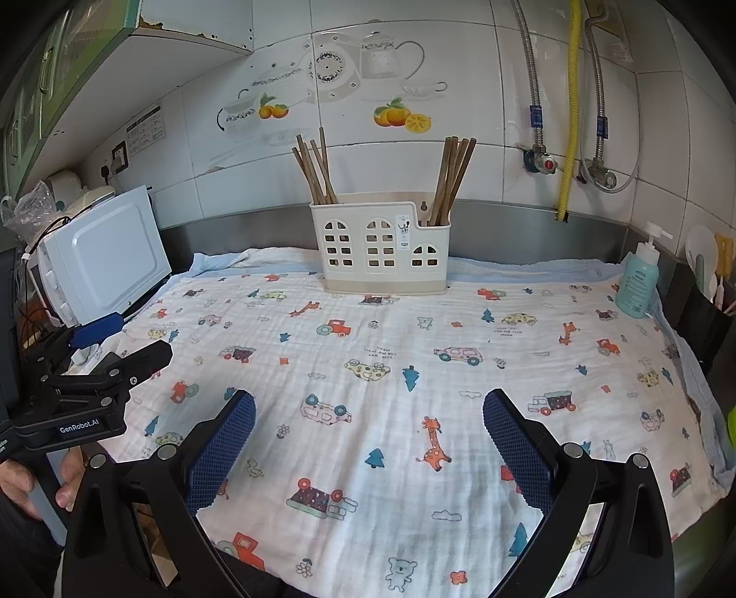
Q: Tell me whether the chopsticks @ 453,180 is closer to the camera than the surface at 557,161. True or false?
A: true
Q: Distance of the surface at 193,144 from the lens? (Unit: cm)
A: about 47.1 centimetres
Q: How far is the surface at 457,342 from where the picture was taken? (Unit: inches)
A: about 12.8 inches
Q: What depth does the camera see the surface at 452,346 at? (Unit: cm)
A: about 32.2 centimetres
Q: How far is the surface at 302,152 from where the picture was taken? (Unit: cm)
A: about 35.6 centimetres
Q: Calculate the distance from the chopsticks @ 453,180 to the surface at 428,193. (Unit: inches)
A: about 3.7 inches
